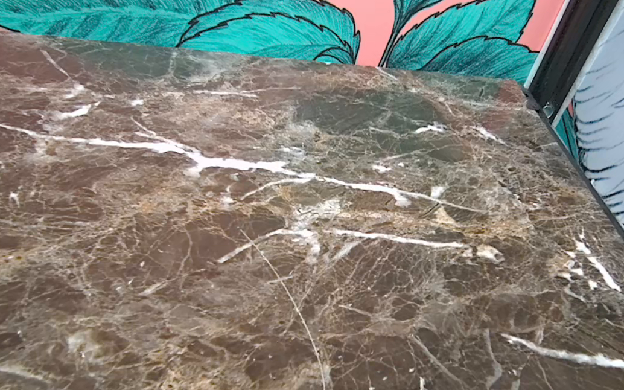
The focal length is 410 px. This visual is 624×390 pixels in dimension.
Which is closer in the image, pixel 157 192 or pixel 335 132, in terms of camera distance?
pixel 157 192

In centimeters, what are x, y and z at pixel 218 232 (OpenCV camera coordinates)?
(-5.1, 2.1, 23.1)

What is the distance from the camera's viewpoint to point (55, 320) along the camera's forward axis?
0.186 metres

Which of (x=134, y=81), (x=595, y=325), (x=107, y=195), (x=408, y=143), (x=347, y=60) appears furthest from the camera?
(x=347, y=60)

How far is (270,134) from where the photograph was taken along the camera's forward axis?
29.9cm

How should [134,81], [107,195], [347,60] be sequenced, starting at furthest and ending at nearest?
[347,60] > [134,81] > [107,195]

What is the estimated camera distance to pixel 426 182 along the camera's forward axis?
0.277 metres

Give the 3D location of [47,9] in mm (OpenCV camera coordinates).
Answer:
(-219, -141, 396)

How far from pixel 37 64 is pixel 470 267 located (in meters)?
0.332

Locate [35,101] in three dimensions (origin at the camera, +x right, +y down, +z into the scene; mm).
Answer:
(-181, -54, 302)

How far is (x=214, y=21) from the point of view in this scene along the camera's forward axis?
405 millimetres

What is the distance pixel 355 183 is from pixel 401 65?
20.9cm

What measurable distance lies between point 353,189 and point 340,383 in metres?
0.126

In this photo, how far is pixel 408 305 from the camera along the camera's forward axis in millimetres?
203

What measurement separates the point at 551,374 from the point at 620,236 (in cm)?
13.0

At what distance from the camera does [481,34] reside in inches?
16.39

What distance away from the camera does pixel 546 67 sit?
42.6 cm

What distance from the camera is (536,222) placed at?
25.7 cm

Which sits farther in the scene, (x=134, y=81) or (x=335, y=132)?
(x=134, y=81)

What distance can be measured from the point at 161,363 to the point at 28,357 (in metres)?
0.053

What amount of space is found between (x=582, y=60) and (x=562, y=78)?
2.3 cm

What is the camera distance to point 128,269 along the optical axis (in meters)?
0.209

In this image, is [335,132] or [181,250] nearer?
[181,250]
